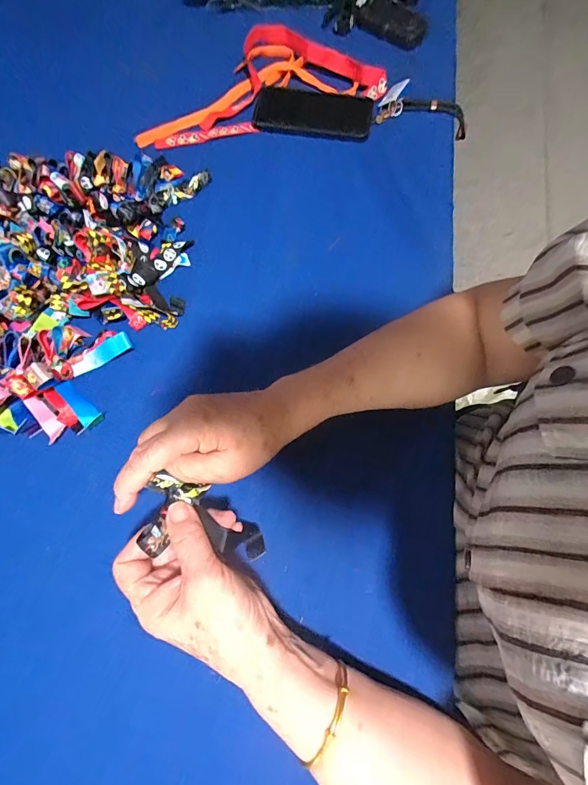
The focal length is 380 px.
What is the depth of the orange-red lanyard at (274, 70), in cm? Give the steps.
Endpoints: (134, 140), (386, 75)
True span ≈ 38.1 cm
Span in the image = sqrt((386 - 134)^2 + (140 - 75)^2) = 260 px
Depth = focal length * true span / span in the image = 380 * 38.1 / 260 = 55.7 cm
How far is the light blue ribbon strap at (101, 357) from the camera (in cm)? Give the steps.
Endpoints: (71, 368), (128, 336)
True span ≈ 7.2 cm
Span in the image = sqrt((128 - 71)^2 + (368 - 336)^2) = 65 px
Depth = focal length * true span / span in the image = 380 * 7.2 / 65 = 42.1 cm
